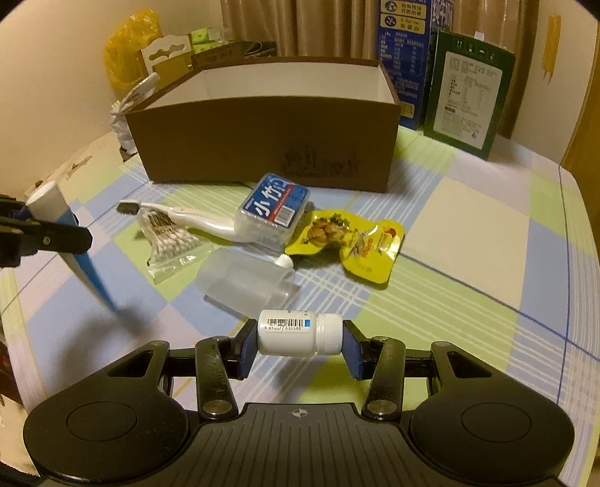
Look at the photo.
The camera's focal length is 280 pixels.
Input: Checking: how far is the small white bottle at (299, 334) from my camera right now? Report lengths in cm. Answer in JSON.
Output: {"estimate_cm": 13.0}
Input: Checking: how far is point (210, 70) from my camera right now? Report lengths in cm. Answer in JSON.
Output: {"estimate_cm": 42.5}
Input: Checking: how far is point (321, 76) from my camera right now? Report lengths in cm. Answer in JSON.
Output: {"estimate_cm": 41.5}
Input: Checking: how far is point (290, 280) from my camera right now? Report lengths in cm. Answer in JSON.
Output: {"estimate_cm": 23.0}
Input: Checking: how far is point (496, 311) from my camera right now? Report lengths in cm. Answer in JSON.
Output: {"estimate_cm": 21.2}
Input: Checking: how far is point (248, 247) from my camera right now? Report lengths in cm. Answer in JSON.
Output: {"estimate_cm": 27.7}
